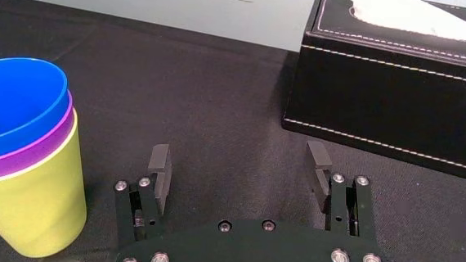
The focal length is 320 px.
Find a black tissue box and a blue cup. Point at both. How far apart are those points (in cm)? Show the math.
Black tissue box: at (386, 91), depth ≈ 23.4 cm
Blue cup: at (10, 101), depth ≈ 17.8 cm
Difference across the image ≈ 23.9 cm
Depth difference = 23.4 - 17.8 = 5.6 cm
Distance = √(difference across the image² + depth difference²) = √(23.9² + 5.6²) = 24.5 cm
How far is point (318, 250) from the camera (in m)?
0.12
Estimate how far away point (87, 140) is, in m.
0.27
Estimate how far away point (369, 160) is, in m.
0.26
